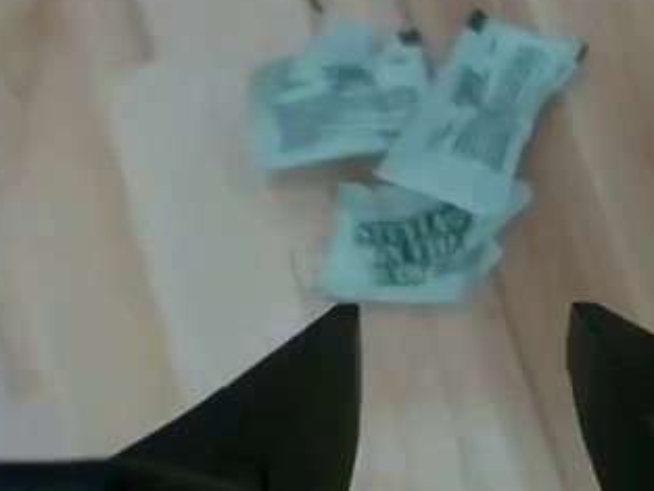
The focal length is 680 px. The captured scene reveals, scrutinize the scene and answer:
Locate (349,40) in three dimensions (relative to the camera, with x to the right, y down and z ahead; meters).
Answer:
(0.007, -0.056, 0.185)

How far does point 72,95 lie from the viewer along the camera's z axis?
0.223 m

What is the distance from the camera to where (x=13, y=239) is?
0.226 m

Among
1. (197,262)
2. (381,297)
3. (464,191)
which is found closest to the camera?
(464,191)

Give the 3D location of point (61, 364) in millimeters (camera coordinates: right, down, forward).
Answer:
(-80, 36, 218)

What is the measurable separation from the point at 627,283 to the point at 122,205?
0.150 m

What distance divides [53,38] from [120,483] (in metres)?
0.218

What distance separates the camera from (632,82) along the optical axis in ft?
0.569

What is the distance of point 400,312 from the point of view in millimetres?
189

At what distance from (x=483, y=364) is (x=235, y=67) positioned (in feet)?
0.374

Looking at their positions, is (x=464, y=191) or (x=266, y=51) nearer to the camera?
(x=464, y=191)

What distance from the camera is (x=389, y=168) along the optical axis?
0.557 feet

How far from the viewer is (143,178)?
8.42 inches

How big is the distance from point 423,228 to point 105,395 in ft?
0.358

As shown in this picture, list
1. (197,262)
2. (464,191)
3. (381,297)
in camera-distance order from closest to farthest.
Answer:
1. (464,191)
2. (381,297)
3. (197,262)

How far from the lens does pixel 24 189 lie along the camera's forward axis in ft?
0.741

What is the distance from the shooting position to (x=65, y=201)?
0.221 meters

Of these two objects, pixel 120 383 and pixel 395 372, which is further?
pixel 120 383

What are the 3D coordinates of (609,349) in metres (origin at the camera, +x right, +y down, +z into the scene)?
(0.037, 0.014, 0.085)

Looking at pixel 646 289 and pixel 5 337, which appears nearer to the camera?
pixel 646 289

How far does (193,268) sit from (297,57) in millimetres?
70

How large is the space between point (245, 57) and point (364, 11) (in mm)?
39

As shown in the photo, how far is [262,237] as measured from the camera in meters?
0.202
